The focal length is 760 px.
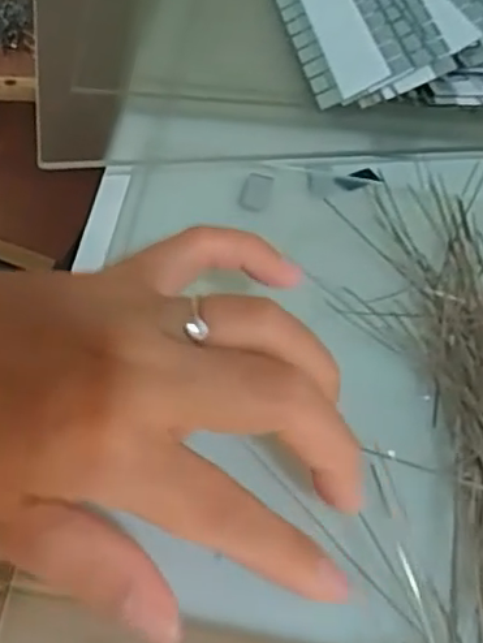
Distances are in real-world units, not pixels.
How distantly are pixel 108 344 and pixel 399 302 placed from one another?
12.4 centimetres

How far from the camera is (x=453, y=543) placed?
23.7 centimetres

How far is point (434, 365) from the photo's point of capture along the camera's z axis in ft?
0.888

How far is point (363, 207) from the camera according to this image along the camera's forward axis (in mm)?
310

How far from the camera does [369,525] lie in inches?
9.22

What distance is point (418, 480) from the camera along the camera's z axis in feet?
0.806

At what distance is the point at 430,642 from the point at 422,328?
0.103 meters

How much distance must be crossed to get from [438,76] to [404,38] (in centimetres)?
2.5

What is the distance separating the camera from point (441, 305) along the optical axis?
0.939ft

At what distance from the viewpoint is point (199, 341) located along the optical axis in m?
0.205

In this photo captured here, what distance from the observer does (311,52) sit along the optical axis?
342mm

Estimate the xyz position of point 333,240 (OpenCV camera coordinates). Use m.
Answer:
(0.034, -0.033, 0.300)

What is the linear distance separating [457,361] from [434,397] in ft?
0.055

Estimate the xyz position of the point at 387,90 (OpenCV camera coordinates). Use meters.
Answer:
(0.059, -0.096, 0.318)

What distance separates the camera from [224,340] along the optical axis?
20.6 cm

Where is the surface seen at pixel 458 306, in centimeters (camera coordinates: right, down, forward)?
(7.6, -0.7, 28.6)
